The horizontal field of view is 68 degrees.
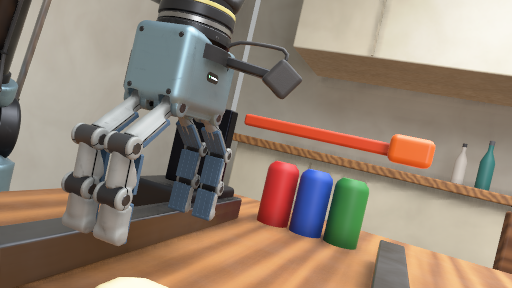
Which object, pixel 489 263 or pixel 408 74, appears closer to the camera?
pixel 489 263

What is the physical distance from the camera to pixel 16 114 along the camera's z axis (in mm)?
738

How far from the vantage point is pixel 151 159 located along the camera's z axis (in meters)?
3.19

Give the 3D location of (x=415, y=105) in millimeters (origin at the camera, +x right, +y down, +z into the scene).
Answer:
(1481, -357, 3561)

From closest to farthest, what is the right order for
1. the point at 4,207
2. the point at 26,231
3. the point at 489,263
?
the point at 26,231
the point at 4,207
the point at 489,263

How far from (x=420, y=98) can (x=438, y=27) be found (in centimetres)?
106.5

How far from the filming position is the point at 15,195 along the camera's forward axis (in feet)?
1.60

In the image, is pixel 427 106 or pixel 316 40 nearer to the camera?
pixel 316 40

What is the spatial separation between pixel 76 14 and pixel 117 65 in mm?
454

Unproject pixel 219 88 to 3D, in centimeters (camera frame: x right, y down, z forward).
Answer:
(-3.1, -4.7, 32.8)

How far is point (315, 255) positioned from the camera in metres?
0.53

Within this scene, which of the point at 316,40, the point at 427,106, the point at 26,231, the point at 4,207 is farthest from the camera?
the point at 427,106

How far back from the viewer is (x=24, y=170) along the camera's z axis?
2.12 meters

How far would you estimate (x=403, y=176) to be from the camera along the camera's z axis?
227.3cm

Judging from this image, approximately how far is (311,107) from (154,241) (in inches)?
140.62

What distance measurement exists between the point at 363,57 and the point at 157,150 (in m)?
1.81

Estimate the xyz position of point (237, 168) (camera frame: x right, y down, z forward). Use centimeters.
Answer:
(-13.1, 17.4, 272.3)

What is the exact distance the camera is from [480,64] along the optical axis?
2.49 meters

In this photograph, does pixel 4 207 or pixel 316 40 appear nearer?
pixel 4 207

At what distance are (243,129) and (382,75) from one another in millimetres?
1569

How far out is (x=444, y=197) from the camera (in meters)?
2.26

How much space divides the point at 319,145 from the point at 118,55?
2.10m

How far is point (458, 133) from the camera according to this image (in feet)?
11.24
